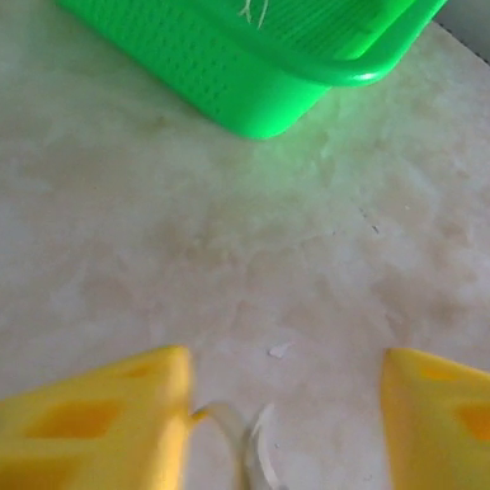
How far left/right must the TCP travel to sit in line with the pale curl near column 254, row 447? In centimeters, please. Left: 1.3 cm
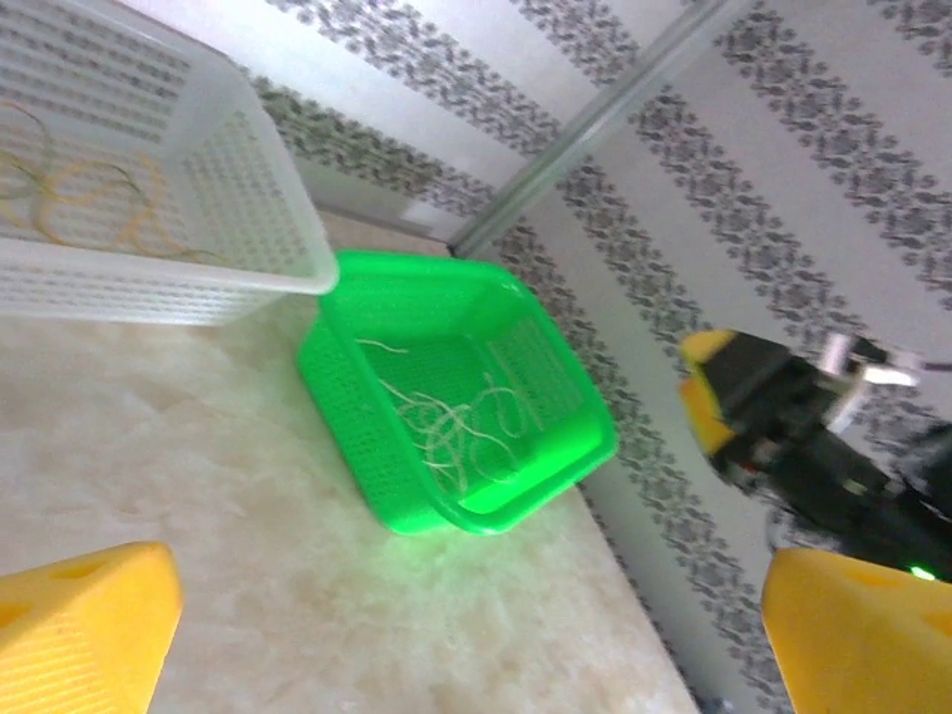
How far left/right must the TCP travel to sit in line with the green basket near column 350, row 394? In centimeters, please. Left: 9.4 cm
